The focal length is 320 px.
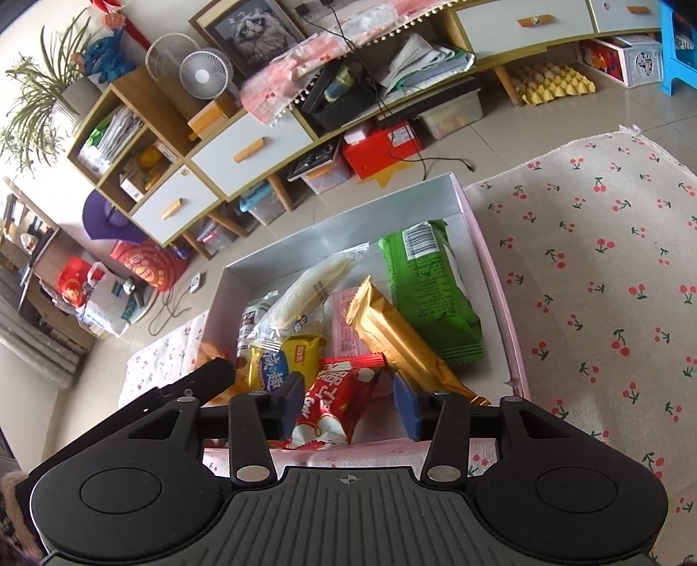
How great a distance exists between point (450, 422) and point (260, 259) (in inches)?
10.76

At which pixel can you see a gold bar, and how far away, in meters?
(404, 343), 0.172 meters

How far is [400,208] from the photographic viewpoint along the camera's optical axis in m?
0.262

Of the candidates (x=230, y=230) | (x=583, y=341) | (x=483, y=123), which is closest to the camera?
(x=583, y=341)

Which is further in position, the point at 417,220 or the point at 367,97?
the point at 367,97

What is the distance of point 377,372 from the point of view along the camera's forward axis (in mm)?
184

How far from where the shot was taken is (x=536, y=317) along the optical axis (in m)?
0.184

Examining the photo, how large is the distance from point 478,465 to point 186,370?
329mm

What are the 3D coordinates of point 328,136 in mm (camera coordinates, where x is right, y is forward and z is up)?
(-63, 872, 482)

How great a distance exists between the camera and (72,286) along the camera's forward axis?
1225mm

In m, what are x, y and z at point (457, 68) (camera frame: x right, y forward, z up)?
(0.286, 0.674, 0.619)

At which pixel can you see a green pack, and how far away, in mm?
(429, 287), 187 mm

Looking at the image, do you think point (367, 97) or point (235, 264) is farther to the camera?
point (367, 97)

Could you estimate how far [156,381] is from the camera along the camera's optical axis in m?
0.378

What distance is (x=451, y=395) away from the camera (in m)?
0.090

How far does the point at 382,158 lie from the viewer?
0.927 meters

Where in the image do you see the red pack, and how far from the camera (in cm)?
(335,400), 16.6 cm

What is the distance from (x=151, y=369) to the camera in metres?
0.400

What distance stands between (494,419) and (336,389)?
10.1cm

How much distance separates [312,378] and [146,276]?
1.441m
